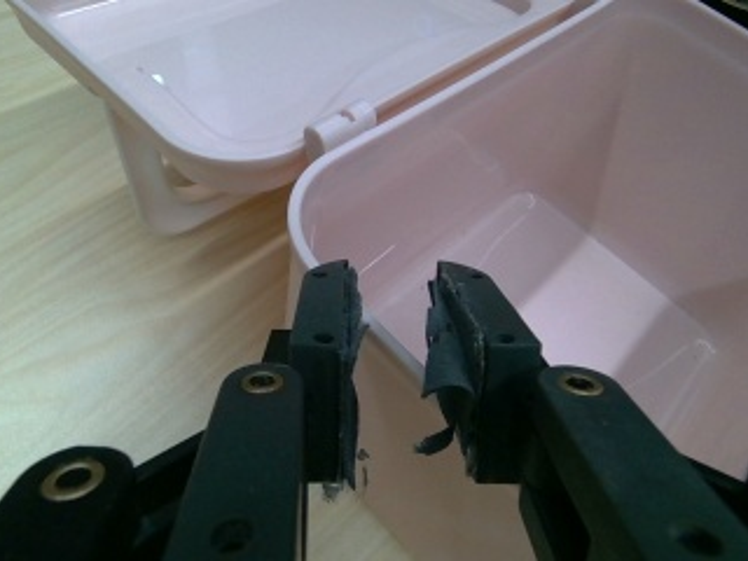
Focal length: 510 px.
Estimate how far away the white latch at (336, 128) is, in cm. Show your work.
Physical size ≈ 2.0 cm
Opposite edges: (307, 145), (372, 109)
Size in the image = √((372 − 307)² + (145 − 109)²) = 74 px
Depth = focal length × physical size / size in the image = 510 × 2.0 / 74 = 13.8 cm
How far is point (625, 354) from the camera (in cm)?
26.3
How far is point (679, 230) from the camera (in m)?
0.26
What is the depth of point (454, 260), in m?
0.28
